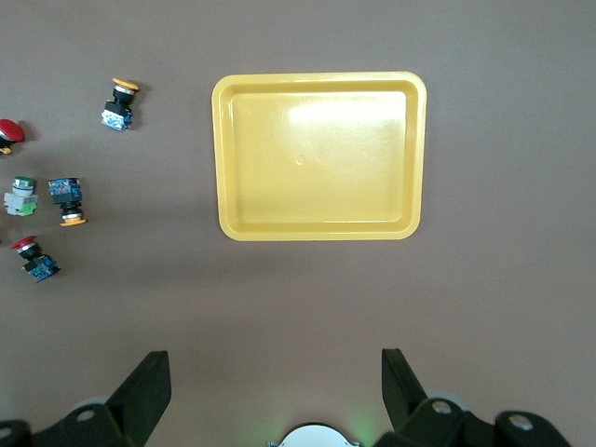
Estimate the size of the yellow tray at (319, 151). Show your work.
Physical size ≈ 33.1 cm
Opposite edges: (216, 158), (422, 155)
Apparent size = √((422 − 216)² + (158 − 155)²) = 206 px
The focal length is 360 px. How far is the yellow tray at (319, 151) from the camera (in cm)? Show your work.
Depth = focal length × physical size / apparent size = 360 × 33.1 / 206 = 57.8 cm
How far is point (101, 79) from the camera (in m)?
0.590
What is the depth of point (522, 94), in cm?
56.7
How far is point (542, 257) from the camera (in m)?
0.622
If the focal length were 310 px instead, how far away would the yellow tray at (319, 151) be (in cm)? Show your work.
Depth = focal length × physical size / apparent size = 310 × 33.1 / 206 = 49.8 cm
